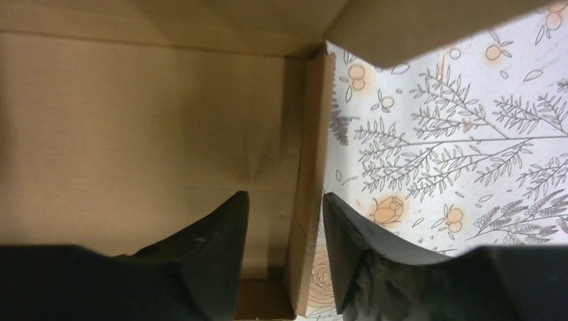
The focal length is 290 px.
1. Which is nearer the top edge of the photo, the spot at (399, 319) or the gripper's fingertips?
the gripper's fingertips
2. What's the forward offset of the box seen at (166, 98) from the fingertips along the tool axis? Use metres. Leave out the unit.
0.038
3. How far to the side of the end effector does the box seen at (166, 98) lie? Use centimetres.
left 6.1
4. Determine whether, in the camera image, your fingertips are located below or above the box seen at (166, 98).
below
